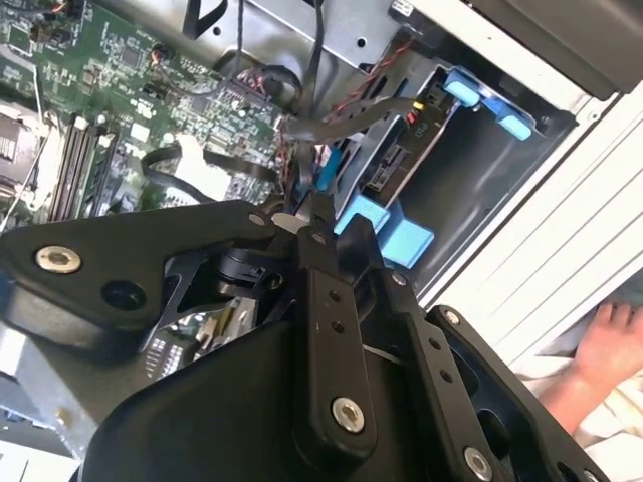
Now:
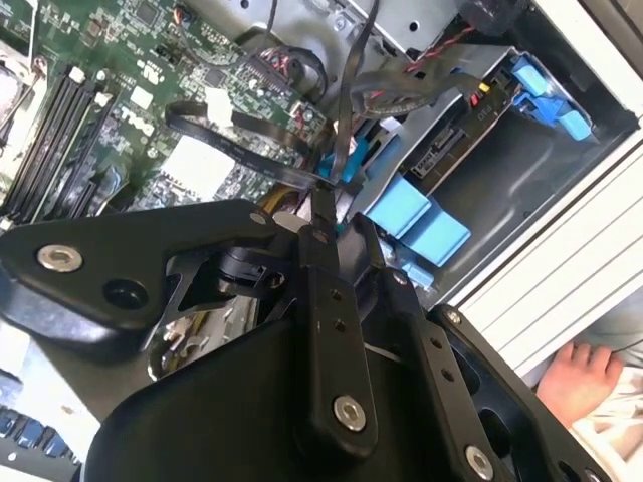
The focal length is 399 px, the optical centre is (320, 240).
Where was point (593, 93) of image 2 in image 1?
[526, 97]
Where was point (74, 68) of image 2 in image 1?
[78, 117]
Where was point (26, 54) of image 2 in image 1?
[37, 111]
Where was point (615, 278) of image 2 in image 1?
[636, 242]
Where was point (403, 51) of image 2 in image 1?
[355, 66]
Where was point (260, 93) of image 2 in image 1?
[242, 113]
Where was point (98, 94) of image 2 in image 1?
[101, 137]
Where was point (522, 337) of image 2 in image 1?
[542, 308]
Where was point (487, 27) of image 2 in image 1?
[422, 41]
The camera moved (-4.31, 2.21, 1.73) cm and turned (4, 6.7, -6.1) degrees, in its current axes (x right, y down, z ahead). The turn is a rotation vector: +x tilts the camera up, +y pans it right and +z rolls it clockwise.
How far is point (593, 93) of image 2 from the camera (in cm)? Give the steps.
Match in image 1: (526, 97)
Lens distortion: small
With the camera's turn undone = (526, 97) rotated by (-4, -6.7, 6.1) degrees = (478, 153)
Parallax in x = 478 - 593 = -115 px
Pixels from centre = 478 - 320 = 158 px
Depth = (focal length * move right - pixels from centre * move ahead) / parallax = (399 * (-4.31) - 158 * 1.73) / (-115) = (-1719.69 - 273.34) / (-115) = -1993.03 / (-115) = 17.3 cm
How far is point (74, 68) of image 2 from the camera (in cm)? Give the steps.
Match in image 1: (78, 117)
Lens distortion: small
With the camera's turn undone = (78, 117) rotated by (-4, -6.7, 6.1) degrees = (30, 110)
Parallax in x = 30 - 74 = -44 px
Pixels from centre = 30 - 320 = -290 px
Depth = (focal length * move right - pixels from centre * move ahead) / parallax = (399 * (-4.31) - (-290) * 1.73) / (-44) = (-1719.69 - (-501.7)) / (-44) = -1217.99 / (-44) = 27.7 cm
